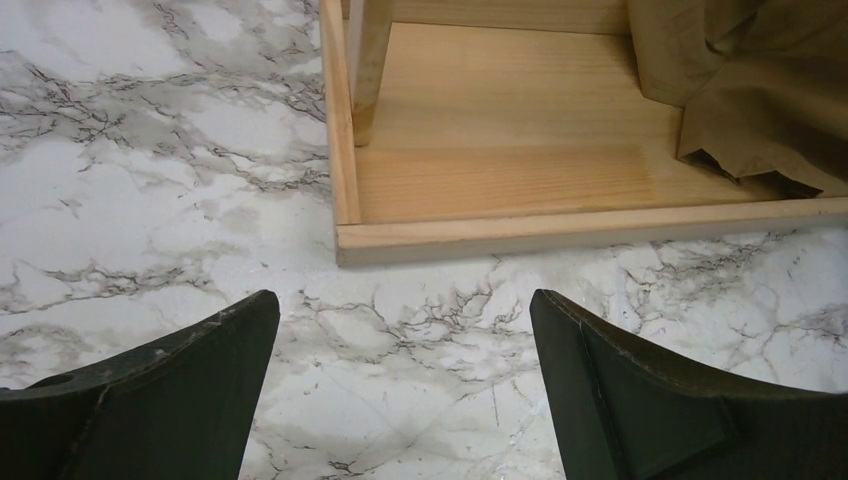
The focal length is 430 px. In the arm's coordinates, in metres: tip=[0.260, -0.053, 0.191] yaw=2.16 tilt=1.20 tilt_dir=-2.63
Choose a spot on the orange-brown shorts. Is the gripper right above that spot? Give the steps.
Orange-brown shorts: at (761, 100)
Spot straight below the gripper: (364, 345)
Gap right in the image ~ 0.350 m
Gap up in the image ~ 0.222 m
Image right, in the arm's axes = (cos(yaw), sin(yaw)) = (cos(2.16), sin(2.16)) = (-0.556, 0.831)
Image up, in the arm's axes = (-sin(yaw), cos(yaw)) = (-0.831, -0.556)
Move = gap right * image right + gap up * image up = 0.350 * (-0.556, 0.831) + 0.222 * (-0.831, -0.556) = (-0.379, 0.167) m
New position = tip + move = (0.260, -0.053) + (-0.379, 0.167) = (-0.119, 0.114) m
Distance to move = sqrt((-0.379)**2 + 0.167**2) = 0.414 m
Lined up (within 0.02 m)? 0.414 >= 0.02, so no
